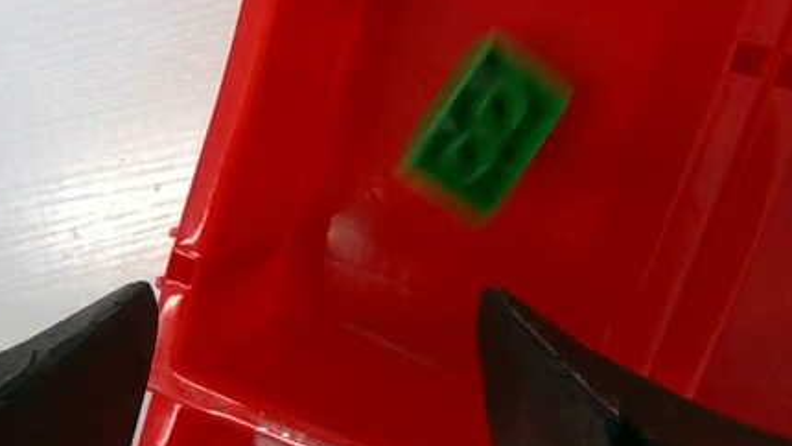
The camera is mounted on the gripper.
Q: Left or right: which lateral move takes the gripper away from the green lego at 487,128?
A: left
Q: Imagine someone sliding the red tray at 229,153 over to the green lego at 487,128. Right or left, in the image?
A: right
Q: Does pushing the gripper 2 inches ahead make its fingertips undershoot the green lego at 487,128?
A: yes
